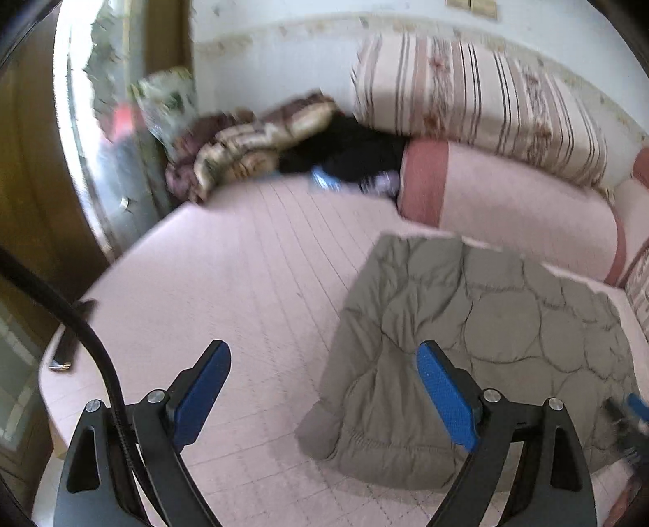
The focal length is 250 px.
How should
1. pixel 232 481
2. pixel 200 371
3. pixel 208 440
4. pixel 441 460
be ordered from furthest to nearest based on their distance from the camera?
pixel 208 440
pixel 232 481
pixel 441 460
pixel 200 371

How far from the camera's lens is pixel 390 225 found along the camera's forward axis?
21.76 inches

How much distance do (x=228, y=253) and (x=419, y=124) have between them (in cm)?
55.3

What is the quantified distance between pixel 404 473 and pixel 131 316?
42.2 centimetres

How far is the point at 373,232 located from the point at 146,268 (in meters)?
0.470

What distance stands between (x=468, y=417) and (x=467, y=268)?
259mm

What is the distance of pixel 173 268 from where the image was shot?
0.412 m

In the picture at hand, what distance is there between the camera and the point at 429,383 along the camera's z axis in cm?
9.2

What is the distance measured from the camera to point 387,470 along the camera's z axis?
134mm

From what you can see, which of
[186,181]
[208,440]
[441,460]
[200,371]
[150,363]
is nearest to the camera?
[200,371]

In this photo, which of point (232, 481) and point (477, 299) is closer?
point (232, 481)

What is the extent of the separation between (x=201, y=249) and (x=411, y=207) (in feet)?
1.627

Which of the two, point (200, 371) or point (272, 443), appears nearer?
point (200, 371)

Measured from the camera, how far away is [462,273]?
0.274 m

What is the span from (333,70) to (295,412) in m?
0.906

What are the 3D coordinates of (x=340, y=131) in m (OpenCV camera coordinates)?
(0.047, -0.383, 0.664)

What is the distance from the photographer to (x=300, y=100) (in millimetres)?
703

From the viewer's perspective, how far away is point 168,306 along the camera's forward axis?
339mm

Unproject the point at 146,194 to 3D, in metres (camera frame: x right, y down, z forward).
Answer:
(-0.684, -0.274, 0.772)

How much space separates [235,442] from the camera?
19.9 cm

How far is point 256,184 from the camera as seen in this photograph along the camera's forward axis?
0.666 meters

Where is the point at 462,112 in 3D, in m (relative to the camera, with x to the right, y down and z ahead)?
(0.332, -0.371, 0.468)

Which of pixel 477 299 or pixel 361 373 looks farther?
pixel 477 299
